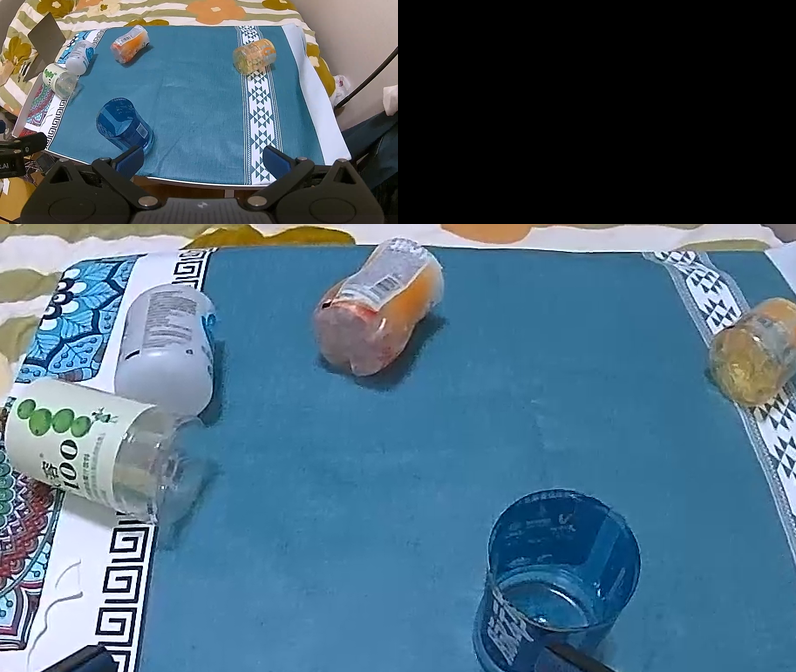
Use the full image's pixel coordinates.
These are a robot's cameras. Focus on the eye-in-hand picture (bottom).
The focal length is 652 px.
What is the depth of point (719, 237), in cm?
74.9
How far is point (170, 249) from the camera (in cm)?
82.2
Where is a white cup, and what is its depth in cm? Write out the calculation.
Location: (170, 347)
Edges: (115, 352), (214, 353)
Span in the image = √((214 - 115)² + (353 - 352)²) = 99 px
Real span ≈ 5.9 cm
Depth = focal length × real span / span in the image = 652 × 5.9 / 99 = 38.9 cm
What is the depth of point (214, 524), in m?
0.357
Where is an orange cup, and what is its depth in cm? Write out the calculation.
Location: (383, 308)
Edges: (349, 277), (410, 339)
Span in the image = √((410 - 349)² + (339 - 277)²) = 87 px
Real span ≈ 5.4 cm
Depth = focal length × real span / span in the image = 652 × 5.4 / 87 = 40.5 cm
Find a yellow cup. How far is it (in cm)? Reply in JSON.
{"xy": [762, 352], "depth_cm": 35.1}
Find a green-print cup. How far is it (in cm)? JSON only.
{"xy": [104, 451], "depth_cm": 31.7}
